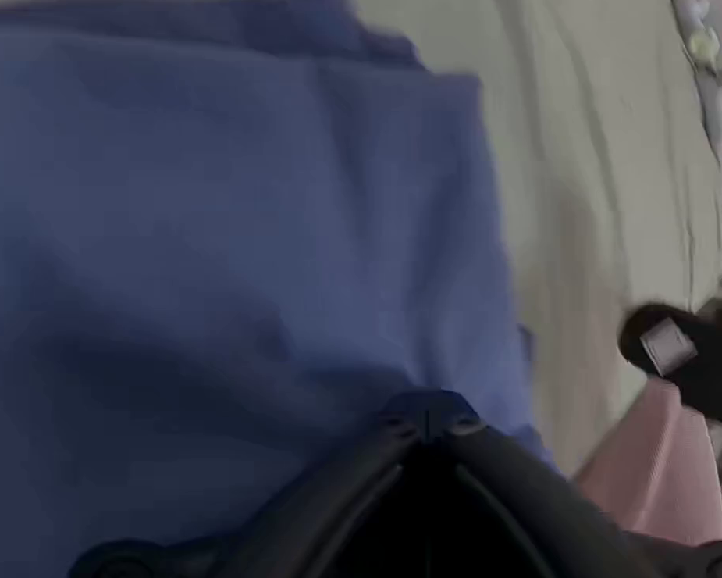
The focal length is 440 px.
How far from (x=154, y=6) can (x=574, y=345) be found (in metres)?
0.208

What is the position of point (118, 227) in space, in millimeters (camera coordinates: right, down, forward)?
(-56, -12, 93)

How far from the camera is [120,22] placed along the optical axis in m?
0.094

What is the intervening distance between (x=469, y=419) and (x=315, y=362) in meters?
0.043

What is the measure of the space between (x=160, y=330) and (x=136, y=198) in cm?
3.1

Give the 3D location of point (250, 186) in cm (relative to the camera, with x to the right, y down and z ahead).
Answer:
(-2.8, -2.5, 10.7)

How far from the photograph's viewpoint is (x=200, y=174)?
0.102m

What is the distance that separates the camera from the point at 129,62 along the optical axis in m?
0.093

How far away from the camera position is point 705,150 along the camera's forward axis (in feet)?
1.161

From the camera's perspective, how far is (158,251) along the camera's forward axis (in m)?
0.097

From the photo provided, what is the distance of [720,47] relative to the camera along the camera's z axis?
467 mm

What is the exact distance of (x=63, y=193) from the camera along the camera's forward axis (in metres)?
0.087

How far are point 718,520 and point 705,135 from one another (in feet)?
1.293

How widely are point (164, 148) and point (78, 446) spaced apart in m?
0.073

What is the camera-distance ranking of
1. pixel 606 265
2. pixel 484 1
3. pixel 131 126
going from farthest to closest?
pixel 606 265 > pixel 484 1 > pixel 131 126

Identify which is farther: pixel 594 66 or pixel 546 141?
pixel 594 66

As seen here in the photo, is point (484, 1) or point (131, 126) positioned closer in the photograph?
point (131, 126)

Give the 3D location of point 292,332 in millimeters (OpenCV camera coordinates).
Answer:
(-17, 11, 113)

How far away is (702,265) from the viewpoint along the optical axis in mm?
304

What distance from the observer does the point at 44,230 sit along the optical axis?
84 mm

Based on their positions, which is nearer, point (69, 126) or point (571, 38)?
point (69, 126)

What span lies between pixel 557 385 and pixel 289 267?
13.3cm

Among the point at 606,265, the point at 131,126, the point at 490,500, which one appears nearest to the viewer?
the point at 490,500
